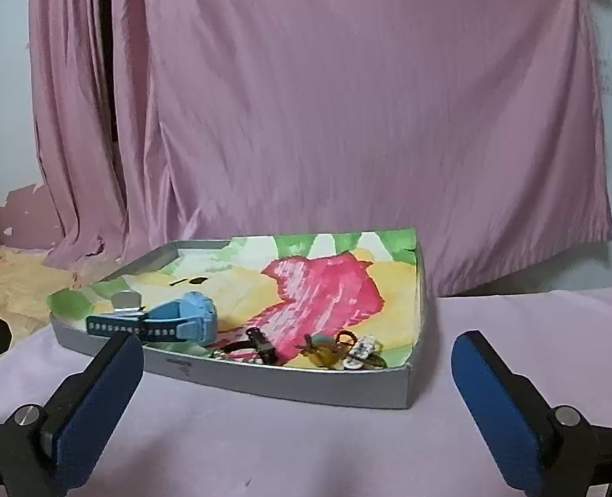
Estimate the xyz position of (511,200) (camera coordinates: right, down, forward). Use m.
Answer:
(0.577, -0.128, 0.943)

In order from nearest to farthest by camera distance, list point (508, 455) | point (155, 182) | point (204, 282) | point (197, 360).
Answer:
point (508, 455)
point (197, 360)
point (204, 282)
point (155, 182)

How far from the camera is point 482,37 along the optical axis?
86.0 cm

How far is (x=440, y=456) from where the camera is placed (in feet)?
0.61

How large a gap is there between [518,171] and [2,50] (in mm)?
2605

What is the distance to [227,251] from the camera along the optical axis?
19.83 inches

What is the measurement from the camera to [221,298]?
0.41 metres

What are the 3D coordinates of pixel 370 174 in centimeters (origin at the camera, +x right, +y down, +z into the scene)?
(18.3, -20.6, 104.5)

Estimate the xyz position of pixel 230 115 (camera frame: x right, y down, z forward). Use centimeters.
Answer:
(-22.4, -39.2, 105.9)

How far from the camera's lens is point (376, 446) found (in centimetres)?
20.3

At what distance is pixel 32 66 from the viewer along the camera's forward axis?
133.8 centimetres

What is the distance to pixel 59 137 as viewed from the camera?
58.22 inches

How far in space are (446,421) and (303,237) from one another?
0.31 metres

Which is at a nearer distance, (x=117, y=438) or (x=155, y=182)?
(x=117, y=438)

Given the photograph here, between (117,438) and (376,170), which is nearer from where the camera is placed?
(117,438)

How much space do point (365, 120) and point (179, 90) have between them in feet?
1.88

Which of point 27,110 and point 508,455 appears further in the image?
point 27,110

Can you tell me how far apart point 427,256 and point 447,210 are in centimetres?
14.3

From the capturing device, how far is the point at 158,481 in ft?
0.59

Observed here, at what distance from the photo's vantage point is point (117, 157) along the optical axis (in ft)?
4.65

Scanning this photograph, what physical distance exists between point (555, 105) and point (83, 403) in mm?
1167

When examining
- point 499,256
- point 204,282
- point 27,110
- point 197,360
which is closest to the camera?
point 197,360

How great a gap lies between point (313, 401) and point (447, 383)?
0.10 metres
